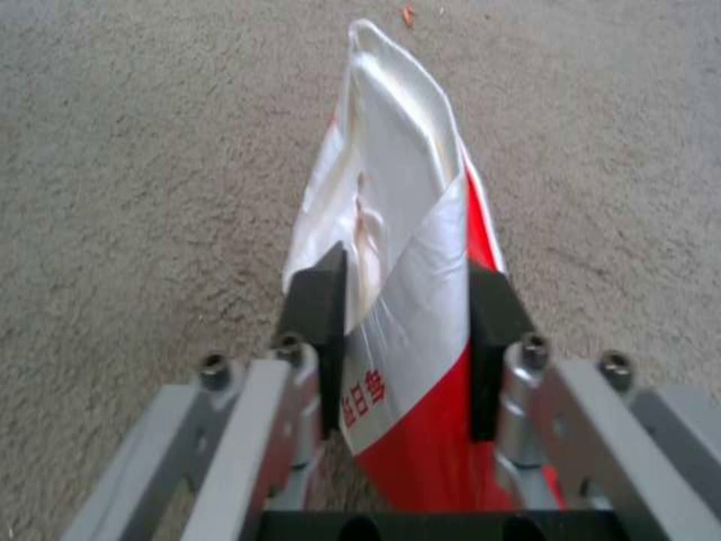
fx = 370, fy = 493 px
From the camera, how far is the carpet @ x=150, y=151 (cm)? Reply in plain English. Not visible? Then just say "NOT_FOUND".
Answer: The camera is 18.5 centimeters from the carpet @ x=150, y=151.
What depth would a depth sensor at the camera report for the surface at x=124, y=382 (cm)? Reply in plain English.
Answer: Around 13.8 centimeters.
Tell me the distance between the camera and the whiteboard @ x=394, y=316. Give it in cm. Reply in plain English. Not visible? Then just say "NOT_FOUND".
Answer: NOT_FOUND
